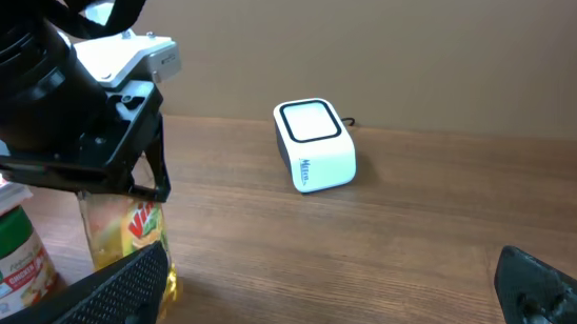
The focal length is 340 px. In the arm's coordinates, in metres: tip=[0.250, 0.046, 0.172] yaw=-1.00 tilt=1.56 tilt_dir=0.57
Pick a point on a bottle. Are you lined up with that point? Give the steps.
Bottle: pixel (19, 254)
Spot straight below the gripper: below the image
Gap right in the image ≈ -0.264 m
Gap up in the image ≈ 0.141 m
Image right, in the arm's axes = (cos(yaw), sin(yaw)) = (cos(-1.00), sin(-1.00)) = (0.540, -0.841)
Image up, in the arm's axes = (-sin(yaw), cos(yaw)) = (0.841, 0.540)
Move = gap right × image right + gap up × image up = -0.264 × (0.540, -0.841) + 0.141 × (0.841, 0.540) = (-0.024, 0.298) m
Goal = tip + move = (0.250, 0.046) + (-0.024, 0.298) = (0.226, 0.344) m
Length of the move = √((-0.024)² + 0.298²) = 0.299 m
Lined up (within 0.02 m)? 0.299 ≥ 0.02, so no
